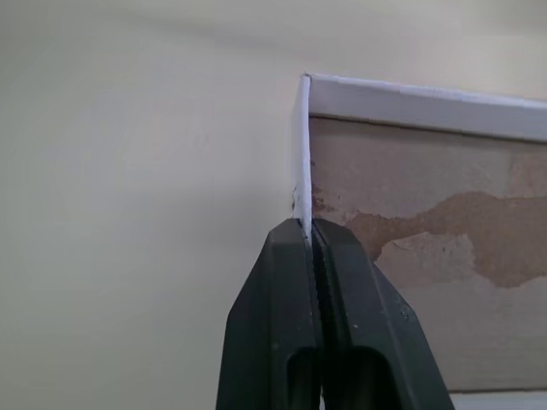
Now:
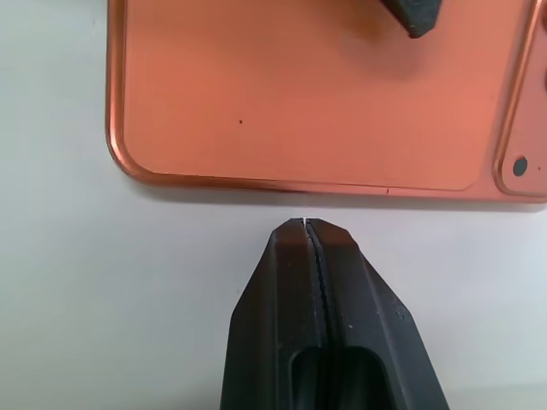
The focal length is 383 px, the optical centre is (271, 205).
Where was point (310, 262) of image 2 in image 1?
on the gripper
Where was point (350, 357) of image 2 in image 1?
on the gripper
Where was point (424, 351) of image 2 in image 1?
on the gripper
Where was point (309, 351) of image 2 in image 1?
on the gripper
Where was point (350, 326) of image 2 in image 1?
on the gripper
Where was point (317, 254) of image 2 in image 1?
on the gripper
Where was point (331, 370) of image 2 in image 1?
on the gripper
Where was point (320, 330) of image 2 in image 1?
on the gripper
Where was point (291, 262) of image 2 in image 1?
on the gripper
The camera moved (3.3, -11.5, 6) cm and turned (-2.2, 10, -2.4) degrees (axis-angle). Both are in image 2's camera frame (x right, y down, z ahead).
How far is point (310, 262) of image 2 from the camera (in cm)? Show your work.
In image 1: it moves with the camera, so can't triangulate
Estimated depth: about 7.3 cm
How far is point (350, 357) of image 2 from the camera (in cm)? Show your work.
In image 1: it moves with the camera, so can't triangulate
Estimated depth: about 5.7 cm
